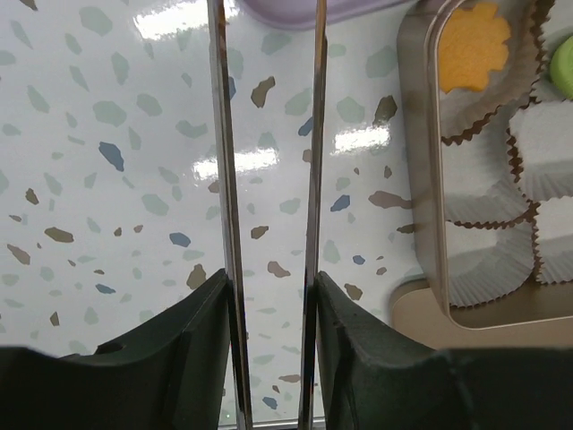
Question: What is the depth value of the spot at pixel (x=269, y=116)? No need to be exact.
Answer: 21 cm.

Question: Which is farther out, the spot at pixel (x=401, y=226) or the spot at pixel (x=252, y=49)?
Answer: The spot at pixel (x=401, y=226).

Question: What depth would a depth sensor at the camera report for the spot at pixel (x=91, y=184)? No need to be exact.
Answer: 24 cm.

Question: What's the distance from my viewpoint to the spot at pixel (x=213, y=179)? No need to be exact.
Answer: 23 cm.

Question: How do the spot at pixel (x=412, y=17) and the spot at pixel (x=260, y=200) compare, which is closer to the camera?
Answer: The spot at pixel (x=412, y=17).

